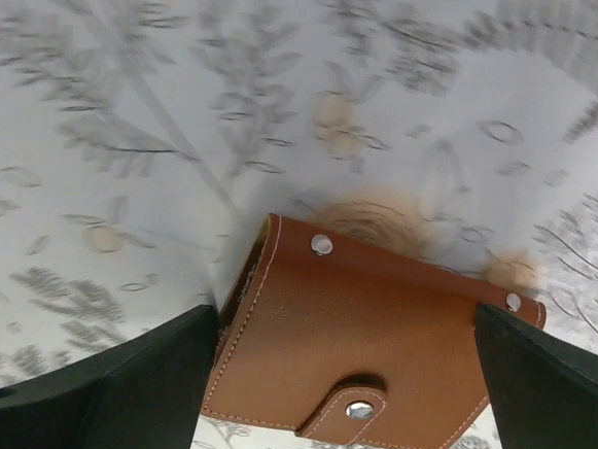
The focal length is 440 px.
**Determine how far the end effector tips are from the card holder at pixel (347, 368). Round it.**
about 2 centimeters

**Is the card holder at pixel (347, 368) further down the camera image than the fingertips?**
yes

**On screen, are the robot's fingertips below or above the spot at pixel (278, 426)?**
above

